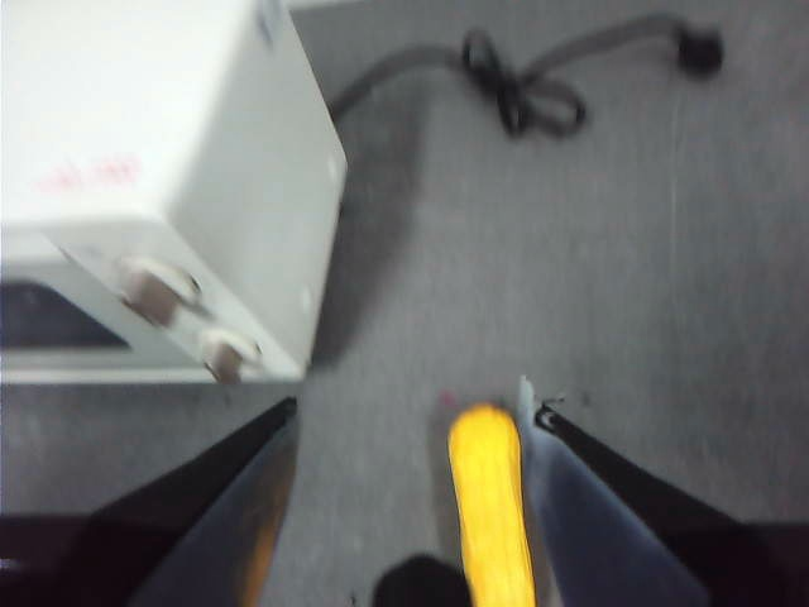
[request] Shift the hand to face the oven: how much over and up or down in cm? Round it.
[reply] left 12 cm, up 4 cm
[request] How much left-right adjustment before the fingers are lined up with the corn in cm? Round it.
[reply] right 4 cm
[request] would 6 cm of forward travel leave the gripper short of the corn
(yes/no)
[reply] yes
[request] Along the approach direction, how far is the oven past the fingertips in cm? Round it.
[reply] roughly 14 cm
